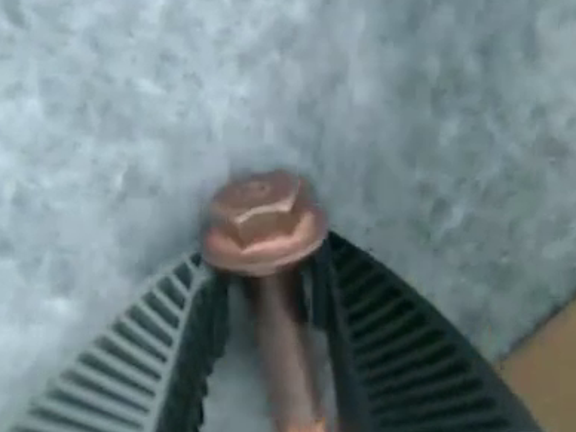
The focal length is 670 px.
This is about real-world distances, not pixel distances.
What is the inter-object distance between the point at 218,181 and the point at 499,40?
5.9 cm

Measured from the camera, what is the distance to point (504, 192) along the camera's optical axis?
13.1 centimetres

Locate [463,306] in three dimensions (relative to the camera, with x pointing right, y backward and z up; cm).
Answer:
(3.6, -13.6, -1.8)

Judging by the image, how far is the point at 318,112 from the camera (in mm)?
121

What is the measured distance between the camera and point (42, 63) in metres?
0.110

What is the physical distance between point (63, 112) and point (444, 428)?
0.077m

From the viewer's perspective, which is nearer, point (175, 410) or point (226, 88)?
point (175, 410)

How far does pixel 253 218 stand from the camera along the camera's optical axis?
0.355 ft

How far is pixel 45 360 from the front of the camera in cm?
12.2

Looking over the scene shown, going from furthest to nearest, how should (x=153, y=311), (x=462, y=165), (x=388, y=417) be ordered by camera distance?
1. (x=462, y=165)
2. (x=153, y=311)
3. (x=388, y=417)

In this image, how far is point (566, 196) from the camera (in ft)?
0.441

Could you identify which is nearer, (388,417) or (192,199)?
(388,417)

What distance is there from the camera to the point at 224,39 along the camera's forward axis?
0.376 feet

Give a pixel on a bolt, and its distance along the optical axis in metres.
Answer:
(264, 221), 0.109 metres

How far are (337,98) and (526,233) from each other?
0.048 metres

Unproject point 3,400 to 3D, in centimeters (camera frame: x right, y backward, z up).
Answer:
(-5.0, -12.2, -3.3)

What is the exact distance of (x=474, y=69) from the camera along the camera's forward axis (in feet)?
0.407
